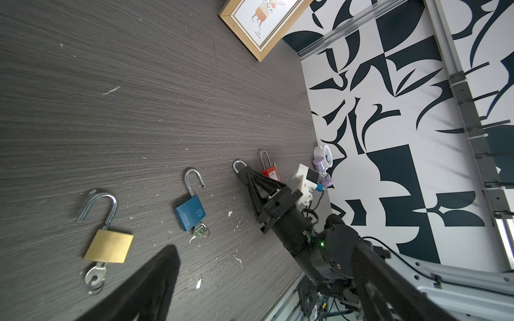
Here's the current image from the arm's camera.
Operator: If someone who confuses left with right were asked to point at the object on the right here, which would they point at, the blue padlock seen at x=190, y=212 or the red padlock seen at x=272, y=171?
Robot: the blue padlock
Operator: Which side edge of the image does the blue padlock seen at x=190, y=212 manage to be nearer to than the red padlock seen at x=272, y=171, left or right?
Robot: left
